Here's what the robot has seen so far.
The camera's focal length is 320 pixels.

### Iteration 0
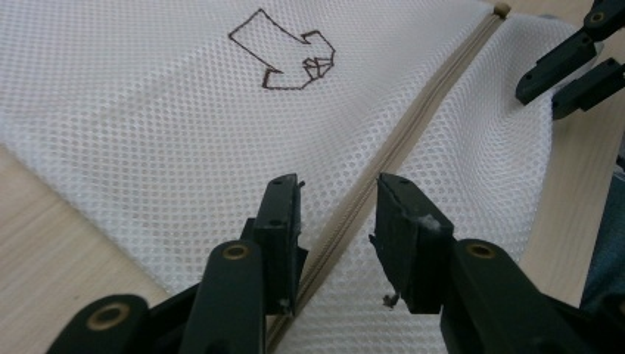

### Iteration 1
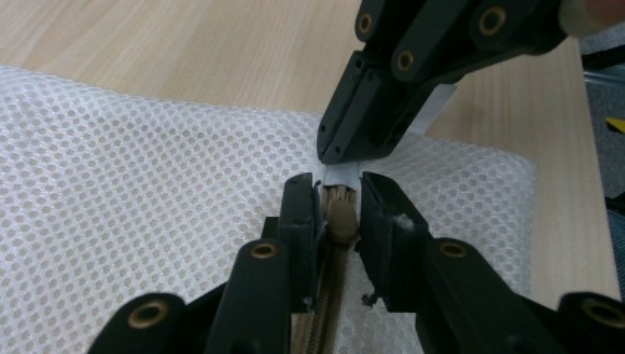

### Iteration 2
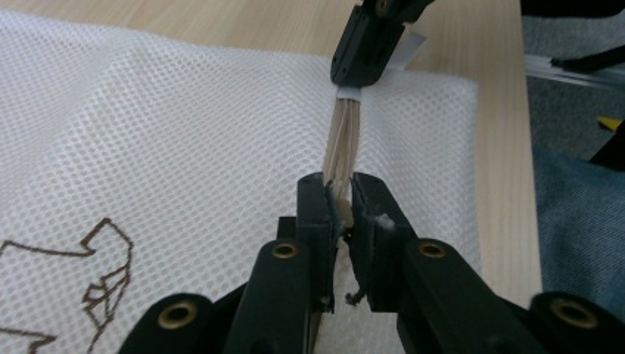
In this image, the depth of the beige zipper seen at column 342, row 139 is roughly 6.6 in.
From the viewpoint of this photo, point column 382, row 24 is 6.0 in away.
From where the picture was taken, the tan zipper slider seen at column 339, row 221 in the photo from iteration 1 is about 3.8 in away.
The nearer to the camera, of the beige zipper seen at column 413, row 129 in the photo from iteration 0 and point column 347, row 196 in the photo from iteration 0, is point column 347, row 196 in the photo from iteration 0.
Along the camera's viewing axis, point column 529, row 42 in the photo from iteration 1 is 2.5 in out.
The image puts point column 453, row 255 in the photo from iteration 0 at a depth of 2.8 in.
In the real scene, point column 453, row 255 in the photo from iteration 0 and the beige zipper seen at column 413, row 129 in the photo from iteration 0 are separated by 4.0 in, point to point.
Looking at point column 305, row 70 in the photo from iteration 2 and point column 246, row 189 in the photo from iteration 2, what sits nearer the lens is point column 246, row 189 in the photo from iteration 2.
